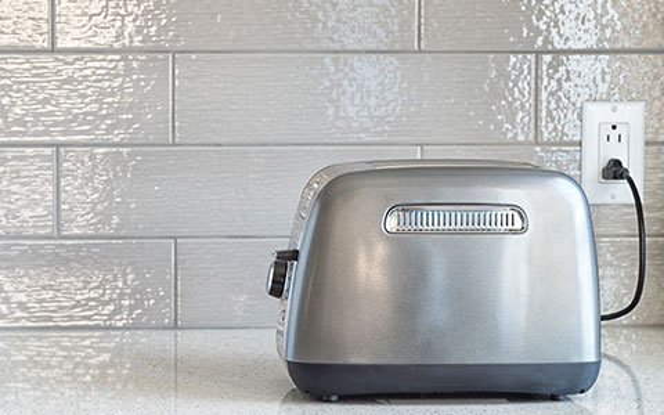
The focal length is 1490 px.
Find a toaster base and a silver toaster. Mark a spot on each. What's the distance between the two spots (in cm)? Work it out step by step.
Toaster base: pixel (443, 378), depth ≈ 129.1 cm
Silver toaster: pixel (439, 282), depth ≈ 129.0 cm
Offset across the image ≈ 8.3 cm
Depth offset = 129.1 - 129.0 = 0.1 cm
Total distance = √(offset across the image² + depth offset²) = √(8.3² + 0.1²) = 8.3 cm
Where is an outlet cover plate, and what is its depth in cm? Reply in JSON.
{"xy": [594, 151], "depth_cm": 172.4}
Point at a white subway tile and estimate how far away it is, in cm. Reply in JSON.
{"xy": [353, 98], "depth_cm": 170.6}
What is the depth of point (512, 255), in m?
1.297
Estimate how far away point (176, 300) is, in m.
1.708
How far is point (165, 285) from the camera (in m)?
1.707
